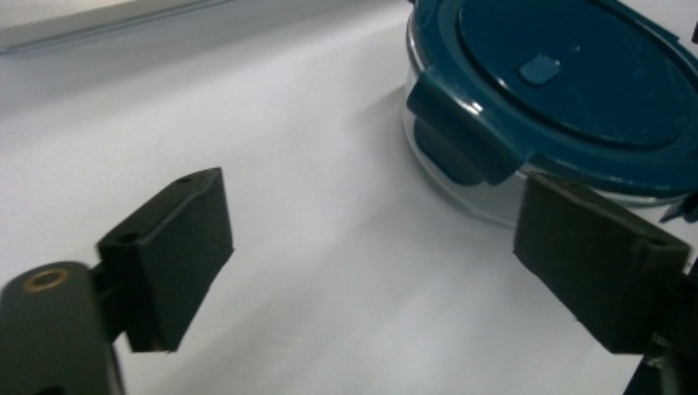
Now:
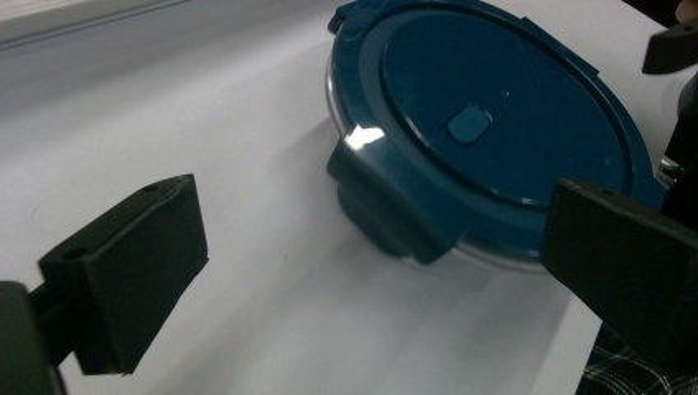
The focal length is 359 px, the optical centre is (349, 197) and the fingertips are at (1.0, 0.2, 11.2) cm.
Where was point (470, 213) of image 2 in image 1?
[540, 139]
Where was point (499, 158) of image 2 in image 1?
[570, 98]
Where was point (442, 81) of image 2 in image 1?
[515, 34]
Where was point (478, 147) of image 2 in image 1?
[548, 88]
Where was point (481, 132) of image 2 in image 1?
[552, 77]
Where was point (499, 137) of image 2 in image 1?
[569, 81]
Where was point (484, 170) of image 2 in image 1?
[555, 105]
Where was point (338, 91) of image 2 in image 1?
[421, 37]
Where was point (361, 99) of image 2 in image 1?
[440, 44]
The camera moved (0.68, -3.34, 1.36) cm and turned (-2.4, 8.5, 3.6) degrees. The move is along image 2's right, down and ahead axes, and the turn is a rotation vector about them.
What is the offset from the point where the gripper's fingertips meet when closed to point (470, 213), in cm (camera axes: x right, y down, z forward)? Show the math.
In image 1: (540, 139)
Lens distortion: small
Corrected for the turn = (540, 139) rotated by (2.4, -8.5, -3.6) degrees = (473, 118)
Shift in y = 118 - 213 = -95 px
Pixels from centre = 118 - 197 = -79 px
Depth = (focal length × move down - pixels from centre × move ahead) / shift = (359 × (-3.34) - (-79) × 1.36) / (-95) = (-1199.06 - (-107.44)) / (-95) = -1091.62 / (-95) = 11.5 cm
Right of the camera = (x - centre x) × depth / focal length = (470 - 349) × 11.5 / 359 = 3.9 cm
Down from the camera = (y - centre y) × depth / focal length = (213 - 197) × 11.5 / 359 = 0.5 cm
From the fingertips = (right, down, depth) - fingertips = (3.9, 0.5, 11.5) - (1.0, 0.2, 11.2) = (2.9, 0.3, 0.3) cm
Is that point where the fingertips would close? maybe
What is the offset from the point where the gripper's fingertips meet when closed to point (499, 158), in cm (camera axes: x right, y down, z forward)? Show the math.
In image 1: (570, 98)
Lens distortion: small
Corrected for the turn = (570, 98) rotated by (2.4, -8.5, -3.6) degrees = (498, 78)
Shift in y = 78 - 158 = -80 px
Pixels from centre = 78 - 197 = -119 px
Depth = (focal length × move down - pixels from centre × move ahead) / shift = (359 × (-3.34) - (-119) × 1.36) / (-80) = (-1199.06 - (-161.84)) / (-80) = -1037.22 / (-80) = 13.0 cm
Right of the camera = (x - centre x) × depth / focal length = (499 - 349) × 13.0 / 359 = 5.4 cm
Down from the camera = (y - centre y) × depth / focal length = (158 - 197) × 13.0 / 359 = -1.4 cm
From the fingertips = (right, down, depth) - fingertips = (5.4, -1.4, 13.0) - (1.0, 0.2, 11.2) = (4.4, -1.6, 1.8) cm
Is that point where the fingertips would close? no
